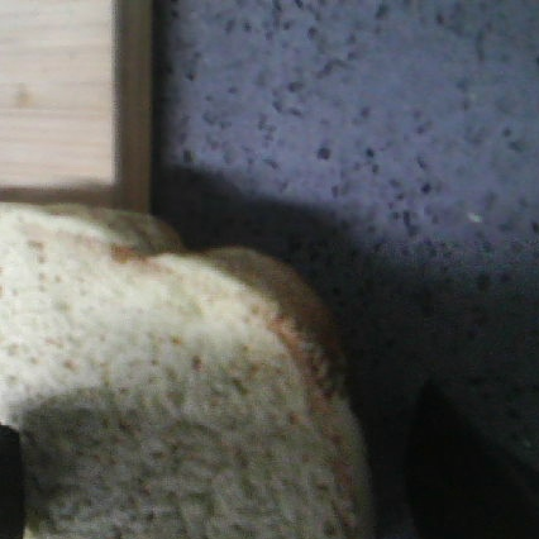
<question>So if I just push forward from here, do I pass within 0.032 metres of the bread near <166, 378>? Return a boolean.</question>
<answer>true</answer>
